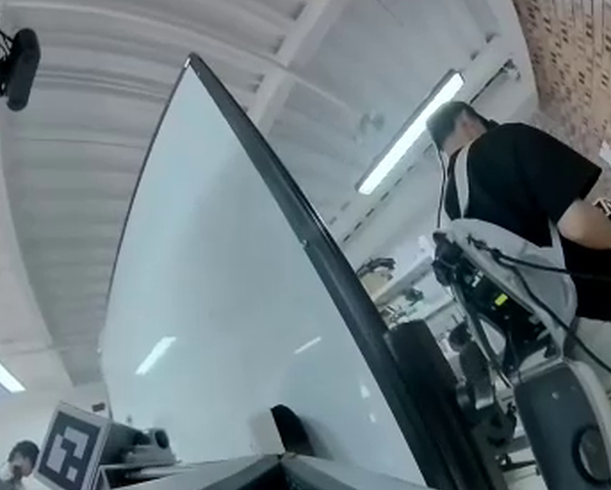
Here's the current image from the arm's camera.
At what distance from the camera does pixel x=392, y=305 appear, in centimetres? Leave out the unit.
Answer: 300.3
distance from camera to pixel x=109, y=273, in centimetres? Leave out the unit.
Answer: 236.0
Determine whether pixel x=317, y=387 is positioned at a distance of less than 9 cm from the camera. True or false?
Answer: False.
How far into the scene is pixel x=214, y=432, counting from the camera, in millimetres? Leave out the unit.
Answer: 306
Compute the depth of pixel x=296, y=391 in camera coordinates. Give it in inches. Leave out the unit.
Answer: 8.6
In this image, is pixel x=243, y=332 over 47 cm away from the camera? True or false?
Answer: False.
